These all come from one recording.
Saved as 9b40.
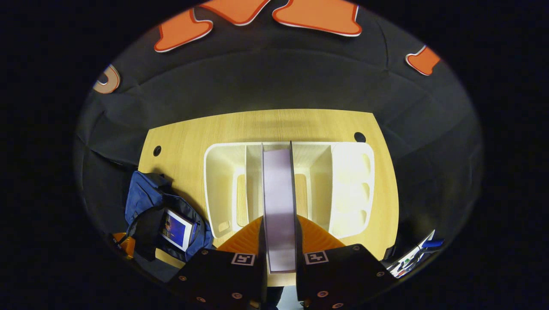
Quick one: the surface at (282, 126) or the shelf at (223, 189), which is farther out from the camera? the surface at (282, 126)
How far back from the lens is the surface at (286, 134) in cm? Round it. 45 cm
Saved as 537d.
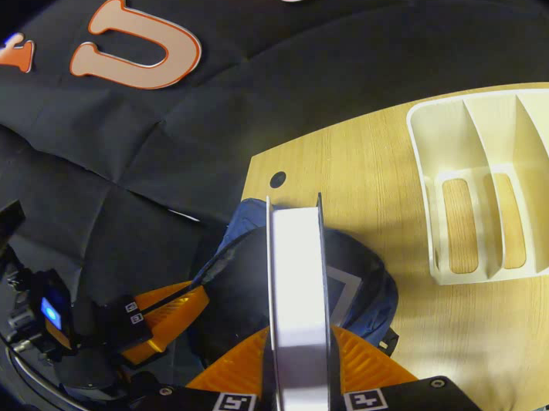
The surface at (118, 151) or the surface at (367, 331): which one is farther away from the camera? the surface at (118, 151)
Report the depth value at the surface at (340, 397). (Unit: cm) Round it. 6 cm
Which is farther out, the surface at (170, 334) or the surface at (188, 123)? the surface at (188, 123)
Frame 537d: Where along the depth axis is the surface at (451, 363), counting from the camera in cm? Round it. 23 cm
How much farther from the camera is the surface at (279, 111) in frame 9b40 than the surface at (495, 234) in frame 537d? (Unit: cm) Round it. 21 cm
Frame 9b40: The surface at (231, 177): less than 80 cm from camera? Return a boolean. true
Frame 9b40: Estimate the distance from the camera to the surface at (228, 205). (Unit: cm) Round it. 35 cm
